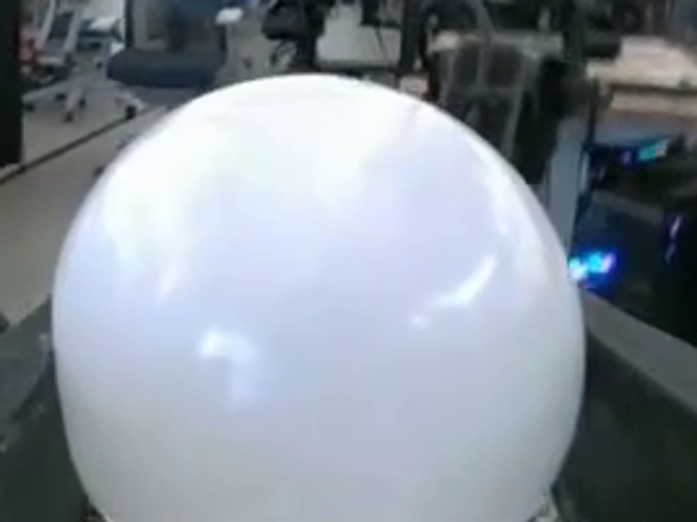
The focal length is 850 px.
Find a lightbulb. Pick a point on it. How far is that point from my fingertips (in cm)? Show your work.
Where the fingertips would meet: at (314, 343), depth ≈ 10.9 cm
Lightbulb: at (318, 338), depth ≈ 7.6 cm
Forward = object depth − fingertip depth = 7.6 − 10.9 = -3.3 cm
Right of the fingertips ≈ -0.3 cm
Down from the fingertips ≈ -0.6 cm
Straight-line distance = √(forward² + right² + down²) = √((-3.3)² + (-0.3)² + (-0.6)²) = 3.4 cm
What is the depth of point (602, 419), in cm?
8.6
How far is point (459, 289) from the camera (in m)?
0.078
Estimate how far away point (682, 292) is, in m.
2.118
